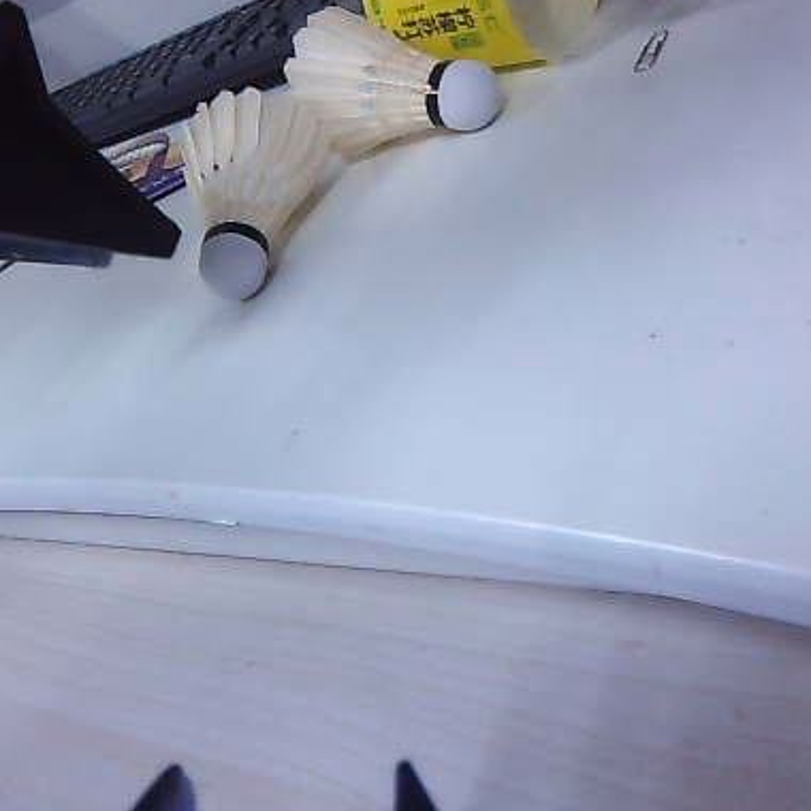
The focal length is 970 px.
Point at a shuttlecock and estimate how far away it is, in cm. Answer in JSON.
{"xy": [378, 90], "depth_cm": 39.6}
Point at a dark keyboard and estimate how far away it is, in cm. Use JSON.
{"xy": [154, 86], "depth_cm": 64.0}
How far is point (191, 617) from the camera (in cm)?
34.9
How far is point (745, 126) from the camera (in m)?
0.298
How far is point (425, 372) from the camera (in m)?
0.285
